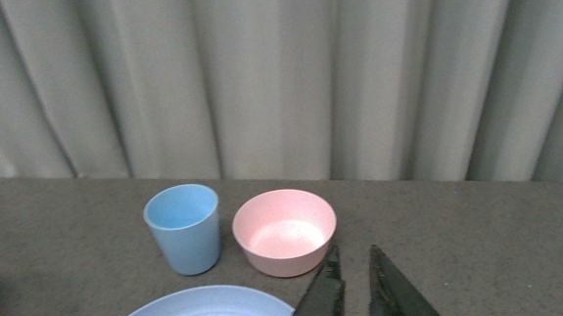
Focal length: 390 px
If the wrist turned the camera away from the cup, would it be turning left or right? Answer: right
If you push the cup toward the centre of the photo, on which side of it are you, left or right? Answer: left
